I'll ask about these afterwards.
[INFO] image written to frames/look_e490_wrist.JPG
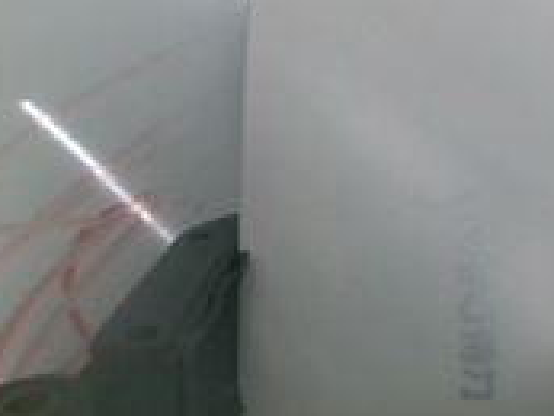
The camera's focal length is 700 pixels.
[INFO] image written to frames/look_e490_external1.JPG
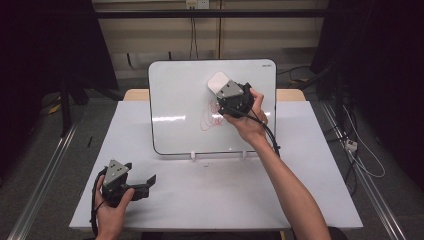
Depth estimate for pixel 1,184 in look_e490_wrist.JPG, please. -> roughly 12.7 centimeters
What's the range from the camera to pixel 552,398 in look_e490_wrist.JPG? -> roughly 8.1 centimeters
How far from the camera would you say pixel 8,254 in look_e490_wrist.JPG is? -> roughly 12.6 centimeters
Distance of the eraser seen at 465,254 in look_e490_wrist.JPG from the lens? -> roughly 8.4 centimeters
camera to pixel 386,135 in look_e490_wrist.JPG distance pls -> roughly 8.8 centimeters
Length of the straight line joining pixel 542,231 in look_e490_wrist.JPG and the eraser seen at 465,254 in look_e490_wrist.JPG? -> roughly 1.0 centimeters
